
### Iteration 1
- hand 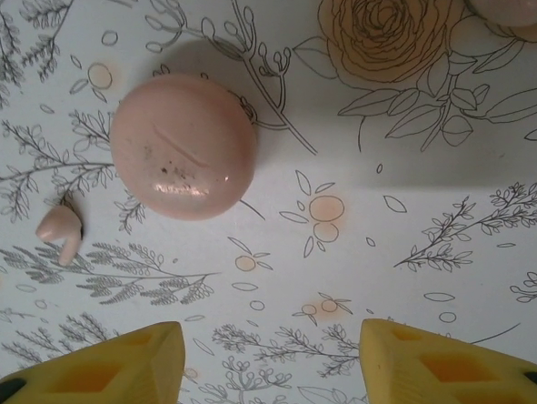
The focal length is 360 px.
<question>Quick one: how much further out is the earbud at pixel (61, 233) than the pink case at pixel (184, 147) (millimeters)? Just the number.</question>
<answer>38</answer>
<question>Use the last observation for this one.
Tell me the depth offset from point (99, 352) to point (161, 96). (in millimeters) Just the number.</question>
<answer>30</answer>

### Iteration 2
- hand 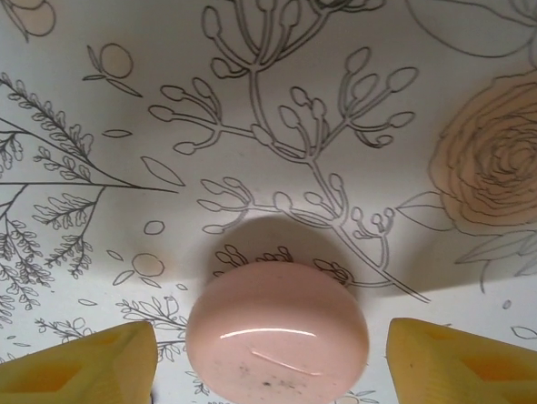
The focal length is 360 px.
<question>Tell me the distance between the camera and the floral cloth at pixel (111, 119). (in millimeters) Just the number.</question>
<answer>79</answer>
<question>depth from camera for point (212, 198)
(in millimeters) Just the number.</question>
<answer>88</answer>
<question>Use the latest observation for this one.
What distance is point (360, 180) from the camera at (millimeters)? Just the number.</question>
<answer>83</answer>
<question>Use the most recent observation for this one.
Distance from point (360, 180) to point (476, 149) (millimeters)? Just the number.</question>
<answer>26</answer>

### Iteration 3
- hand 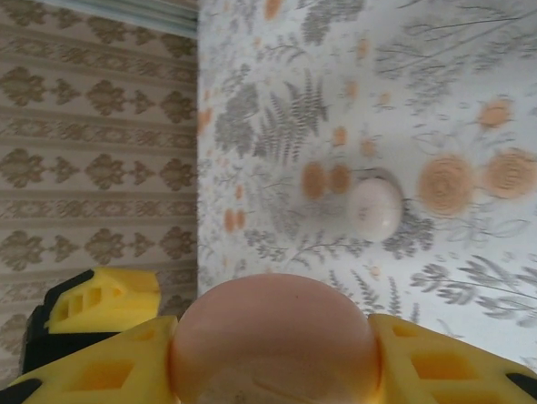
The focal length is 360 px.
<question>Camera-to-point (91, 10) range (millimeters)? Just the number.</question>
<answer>661</answer>
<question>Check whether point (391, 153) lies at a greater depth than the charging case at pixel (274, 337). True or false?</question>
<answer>True.</answer>

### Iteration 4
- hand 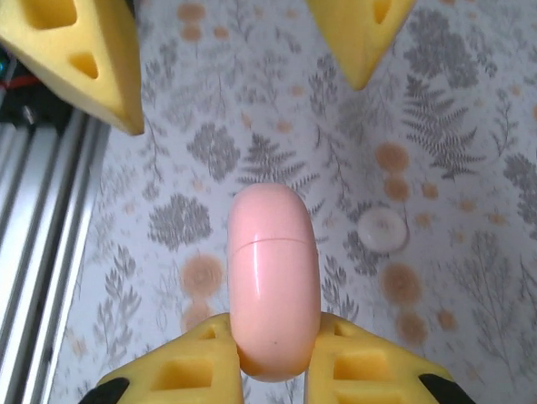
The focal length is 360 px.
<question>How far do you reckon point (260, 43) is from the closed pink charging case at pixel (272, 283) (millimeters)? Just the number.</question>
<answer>456</answer>
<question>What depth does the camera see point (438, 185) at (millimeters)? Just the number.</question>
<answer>404</answer>
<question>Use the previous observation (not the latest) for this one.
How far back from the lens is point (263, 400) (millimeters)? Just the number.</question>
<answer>73</answer>
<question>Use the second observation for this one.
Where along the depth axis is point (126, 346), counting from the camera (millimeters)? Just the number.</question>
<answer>76</answer>
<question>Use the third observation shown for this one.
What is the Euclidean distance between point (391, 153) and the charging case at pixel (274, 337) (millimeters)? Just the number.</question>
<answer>241</answer>
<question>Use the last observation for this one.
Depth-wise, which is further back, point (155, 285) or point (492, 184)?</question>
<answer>point (492, 184)</answer>
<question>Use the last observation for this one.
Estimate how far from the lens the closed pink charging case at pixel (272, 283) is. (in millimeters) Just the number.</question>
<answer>71</answer>
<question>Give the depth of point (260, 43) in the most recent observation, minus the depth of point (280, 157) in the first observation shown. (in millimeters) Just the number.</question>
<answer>341</answer>
